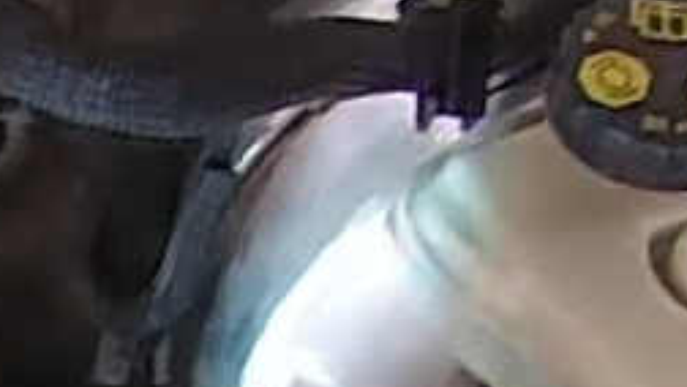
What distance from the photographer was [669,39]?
36.7 centimetres

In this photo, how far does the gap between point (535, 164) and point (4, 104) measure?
0.130 metres

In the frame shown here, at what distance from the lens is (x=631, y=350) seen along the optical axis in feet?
1.125

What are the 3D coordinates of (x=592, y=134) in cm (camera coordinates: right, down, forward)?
(5.6, -1.3, 35.0)

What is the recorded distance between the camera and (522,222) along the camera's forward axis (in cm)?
36.3

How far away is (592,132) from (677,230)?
1.42 inches

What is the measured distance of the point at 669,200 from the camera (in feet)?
1.195

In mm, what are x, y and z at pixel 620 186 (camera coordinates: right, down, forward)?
(64, -2, 359)

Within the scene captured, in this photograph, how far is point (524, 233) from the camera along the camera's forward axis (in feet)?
1.186

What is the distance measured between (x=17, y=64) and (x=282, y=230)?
122 mm

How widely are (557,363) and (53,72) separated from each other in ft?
0.433

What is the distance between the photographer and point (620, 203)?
0.365 meters

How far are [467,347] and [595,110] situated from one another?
0.240 feet

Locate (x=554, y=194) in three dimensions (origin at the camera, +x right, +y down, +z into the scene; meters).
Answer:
(0.050, 0.000, 0.368)

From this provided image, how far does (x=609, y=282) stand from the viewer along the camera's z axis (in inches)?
13.86

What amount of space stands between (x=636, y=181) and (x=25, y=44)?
0.141 meters

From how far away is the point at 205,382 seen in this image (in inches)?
17.30

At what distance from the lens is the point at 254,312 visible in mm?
418
